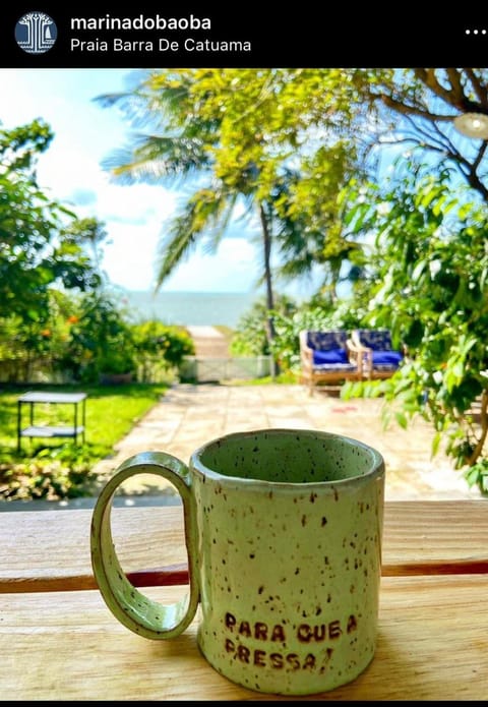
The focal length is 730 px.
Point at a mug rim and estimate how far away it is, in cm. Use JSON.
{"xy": [287, 484], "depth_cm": 30.4}
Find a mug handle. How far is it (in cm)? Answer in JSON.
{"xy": [111, 568], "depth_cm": 31.8}
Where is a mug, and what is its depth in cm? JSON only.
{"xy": [265, 556], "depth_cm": 30.5}
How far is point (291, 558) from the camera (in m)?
0.305
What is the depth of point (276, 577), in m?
0.305
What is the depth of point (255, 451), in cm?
33.5
